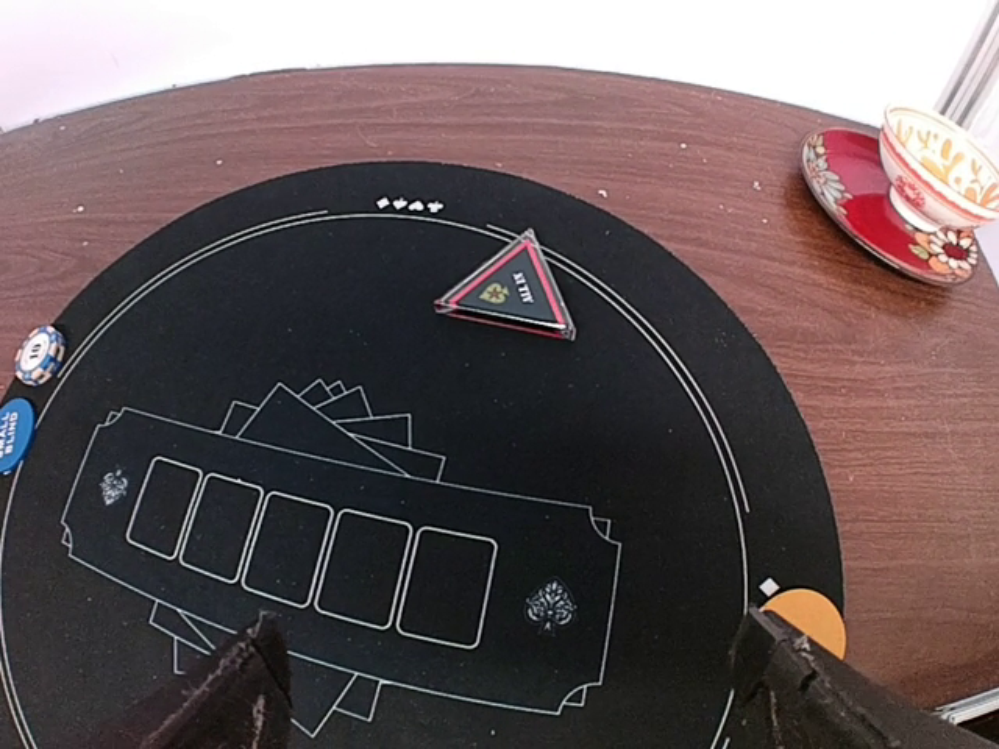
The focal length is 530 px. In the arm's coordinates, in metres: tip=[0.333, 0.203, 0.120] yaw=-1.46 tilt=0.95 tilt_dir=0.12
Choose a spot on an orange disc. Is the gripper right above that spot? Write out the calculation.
Orange disc: at (806, 609)
Going straight down, the gripper lands at: (519, 655)
Gap right in the picture ≈ 0.122 m
Gap up in the picture ≈ 0.006 m
Picture right, in the arm's axes = (cos(yaw), sin(yaw)) = (cos(-1.46), sin(-1.46)) = (0.111, -0.994)
Picture up, in the arm's axes = (-sin(yaw), cos(yaw)) = (0.994, 0.111)
Move = gap right × picture right + gap up × picture up = 0.122 × (0.111, -0.994) + 0.006 × (0.994, 0.111) = (0.020, -0.121) m
Goal = tip + move = (0.333, 0.203) + (0.020, -0.121) = (0.353, 0.082) m
Distance to move = √(0.020² + (-0.121)²) = 0.123 m
Lined up (within 0.02 m)? 0.123 ≥ 0.02, so no
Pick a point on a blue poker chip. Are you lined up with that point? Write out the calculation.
Blue poker chip: at (50, 350)
Going straight down, the gripper lands at: (519, 655)
Gap right in the picture ≈ -0.286 m
Gap up in the picture ≈ 0.137 m
Picture right, in the arm's axes = (cos(yaw), sin(yaw)) = (cos(-1.46), sin(-1.46)) = (0.111, -0.994)
Picture up, in the arm's axes = (-sin(yaw), cos(yaw)) = (0.994, 0.111)
Move = gap right × picture right + gap up × picture up = -0.286 × (0.111, -0.994) + 0.137 × (0.994, 0.111) = (0.104, 0.299) m
Goal = tip + move = (0.333, 0.203) + (0.104, 0.299) = (0.437, 0.502) m
Distance to move = √(0.104² + 0.299²) = 0.317 m
Lined up (within 0.02 m)? 0.317 ≥ 0.02, so no
